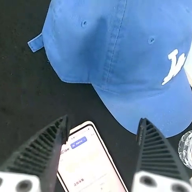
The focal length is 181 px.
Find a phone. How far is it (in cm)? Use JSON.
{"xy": [91, 164], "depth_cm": 24.0}
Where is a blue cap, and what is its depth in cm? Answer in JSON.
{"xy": [119, 52], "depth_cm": 17.6}
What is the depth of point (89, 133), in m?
0.24
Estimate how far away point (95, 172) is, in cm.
24.1
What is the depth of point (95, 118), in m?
0.25
